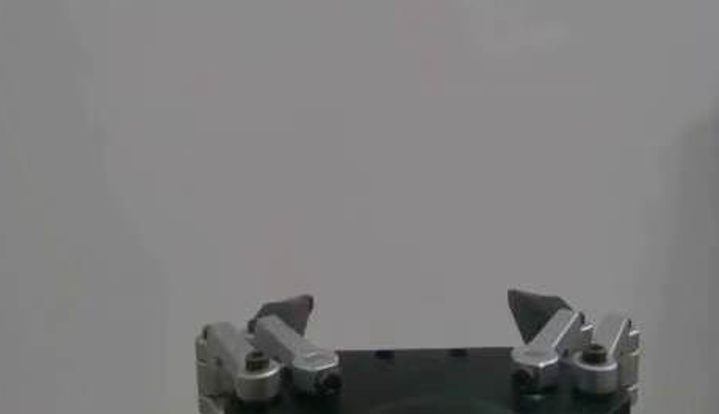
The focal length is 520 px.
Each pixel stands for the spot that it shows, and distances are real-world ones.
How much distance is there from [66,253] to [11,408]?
0.592ft

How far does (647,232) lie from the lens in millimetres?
576

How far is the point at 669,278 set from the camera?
56.4 centimetres

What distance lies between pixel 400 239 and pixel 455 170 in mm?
105

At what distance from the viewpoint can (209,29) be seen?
0.660 meters

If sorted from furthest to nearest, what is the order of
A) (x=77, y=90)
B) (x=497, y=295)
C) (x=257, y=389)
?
(x=77, y=90) → (x=497, y=295) → (x=257, y=389)

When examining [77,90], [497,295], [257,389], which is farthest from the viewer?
[77,90]

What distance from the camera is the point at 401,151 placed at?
622 mm

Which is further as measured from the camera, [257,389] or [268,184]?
[268,184]

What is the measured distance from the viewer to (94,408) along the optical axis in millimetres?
612

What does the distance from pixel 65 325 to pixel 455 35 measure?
22.75 inches

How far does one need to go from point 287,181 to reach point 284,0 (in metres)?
0.233

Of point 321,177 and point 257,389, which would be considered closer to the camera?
point 257,389

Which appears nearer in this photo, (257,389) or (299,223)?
(257,389)

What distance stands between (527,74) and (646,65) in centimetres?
15.0

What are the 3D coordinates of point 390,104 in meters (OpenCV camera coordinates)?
(0.039, -0.126, 0.629)

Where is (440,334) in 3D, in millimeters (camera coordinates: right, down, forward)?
(95, 147, 597)

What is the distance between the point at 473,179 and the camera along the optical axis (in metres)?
0.608

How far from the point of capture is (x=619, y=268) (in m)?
0.573

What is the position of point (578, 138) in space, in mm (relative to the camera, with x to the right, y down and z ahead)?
(265, -82, 601)

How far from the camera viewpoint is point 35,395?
0.616 m

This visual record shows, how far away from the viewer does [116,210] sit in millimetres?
636

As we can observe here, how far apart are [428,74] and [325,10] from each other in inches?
6.16
